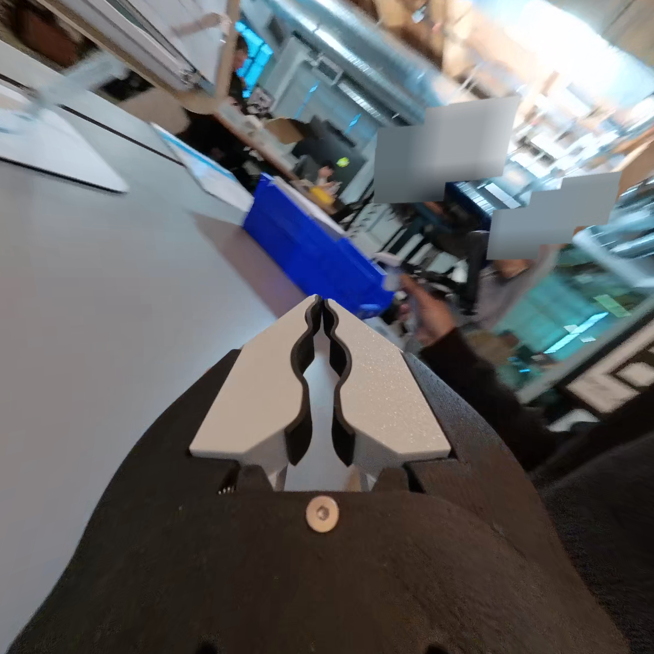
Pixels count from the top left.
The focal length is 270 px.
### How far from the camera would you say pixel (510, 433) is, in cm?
It's roughly 39.8 centimeters from the lens.

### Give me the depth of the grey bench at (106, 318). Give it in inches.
7.2 inches or so.

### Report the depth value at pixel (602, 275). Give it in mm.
Its depth is about 4018 millimeters.

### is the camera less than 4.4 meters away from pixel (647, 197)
Yep

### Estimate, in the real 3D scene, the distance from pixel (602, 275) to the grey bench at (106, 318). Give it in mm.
Somewhere around 5727 millimeters.

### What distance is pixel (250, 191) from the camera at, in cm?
It's 312.8 centimeters away.

